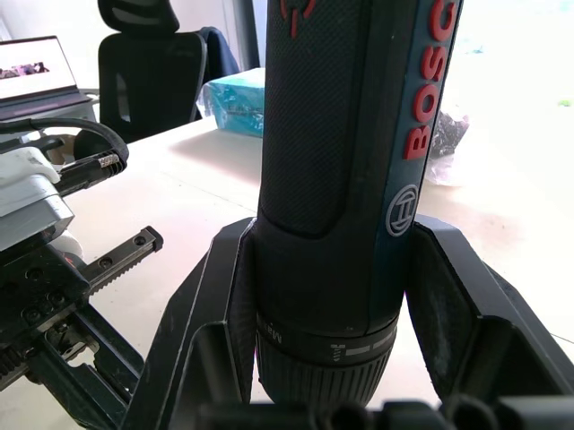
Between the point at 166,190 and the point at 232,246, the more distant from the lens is the point at 166,190.
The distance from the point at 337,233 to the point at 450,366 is 3 centimeters.
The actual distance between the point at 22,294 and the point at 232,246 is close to 11 centimeters.
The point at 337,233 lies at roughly 7 centimeters from the camera.
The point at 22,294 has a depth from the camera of 13 centimeters.
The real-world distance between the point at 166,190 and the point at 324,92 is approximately 44 centimeters.
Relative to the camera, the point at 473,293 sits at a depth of 6 centimeters.
